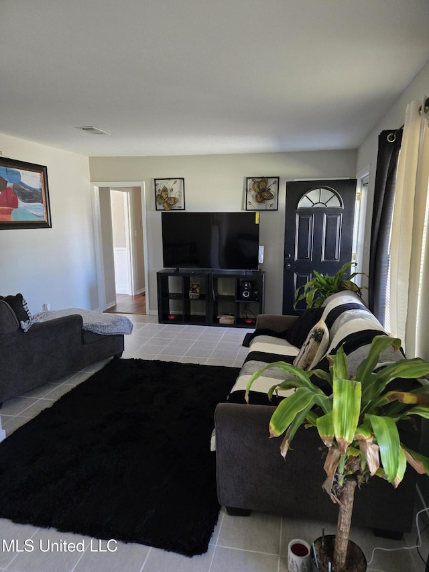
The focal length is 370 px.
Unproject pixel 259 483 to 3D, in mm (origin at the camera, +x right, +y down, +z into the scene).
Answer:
(217, 945, 1769)

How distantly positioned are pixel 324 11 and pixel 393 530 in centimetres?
239

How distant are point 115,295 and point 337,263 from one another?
4037 mm

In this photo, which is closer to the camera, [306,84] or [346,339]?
[346,339]

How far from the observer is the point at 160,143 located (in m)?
4.62

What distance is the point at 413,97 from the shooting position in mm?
2463

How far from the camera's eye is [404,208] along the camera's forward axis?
215 cm

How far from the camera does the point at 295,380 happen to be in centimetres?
144

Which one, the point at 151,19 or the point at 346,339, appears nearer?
the point at 151,19

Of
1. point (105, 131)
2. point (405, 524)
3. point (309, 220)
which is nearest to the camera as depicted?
point (405, 524)

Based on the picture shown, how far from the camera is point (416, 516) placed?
1779mm

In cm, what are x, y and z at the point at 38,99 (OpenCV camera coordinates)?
(-140, -148, 293)

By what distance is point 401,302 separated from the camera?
218 centimetres

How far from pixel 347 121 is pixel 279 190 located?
1.76 metres

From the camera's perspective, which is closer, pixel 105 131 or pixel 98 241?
pixel 105 131

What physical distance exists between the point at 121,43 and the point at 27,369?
2517 millimetres

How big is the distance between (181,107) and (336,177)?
2.81 m

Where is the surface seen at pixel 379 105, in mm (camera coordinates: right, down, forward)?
(1363, -1493, 3055)

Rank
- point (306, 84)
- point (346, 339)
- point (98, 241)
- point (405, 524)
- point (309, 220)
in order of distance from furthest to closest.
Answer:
point (98, 241)
point (309, 220)
point (306, 84)
point (346, 339)
point (405, 524)

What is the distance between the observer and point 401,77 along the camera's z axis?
2430 mm

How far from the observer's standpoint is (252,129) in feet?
12.7

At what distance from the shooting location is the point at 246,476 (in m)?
1.78

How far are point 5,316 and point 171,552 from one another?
2.10 m
